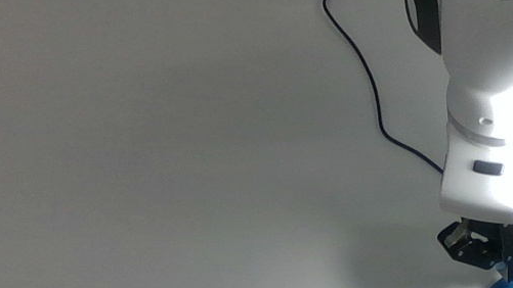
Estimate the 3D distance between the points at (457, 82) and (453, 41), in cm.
3.7
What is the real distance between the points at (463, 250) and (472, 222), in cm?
3.1
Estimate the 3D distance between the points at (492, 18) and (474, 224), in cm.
22.4
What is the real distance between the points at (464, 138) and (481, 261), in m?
0.166
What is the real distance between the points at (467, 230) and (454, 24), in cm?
22.1
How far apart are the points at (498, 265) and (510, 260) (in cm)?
1.2
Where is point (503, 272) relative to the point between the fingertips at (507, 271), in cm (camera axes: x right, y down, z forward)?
-0.6, 0.0, -1.6
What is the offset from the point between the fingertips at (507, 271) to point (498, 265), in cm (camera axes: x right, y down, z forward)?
-1.2, -0.7, -2.8
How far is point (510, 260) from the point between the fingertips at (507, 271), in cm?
3.6
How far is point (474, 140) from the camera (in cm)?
65.5
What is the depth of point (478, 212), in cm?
64.5
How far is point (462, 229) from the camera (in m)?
0.760
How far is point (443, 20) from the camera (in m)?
0.598
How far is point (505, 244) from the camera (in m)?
0.781
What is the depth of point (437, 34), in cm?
64.4
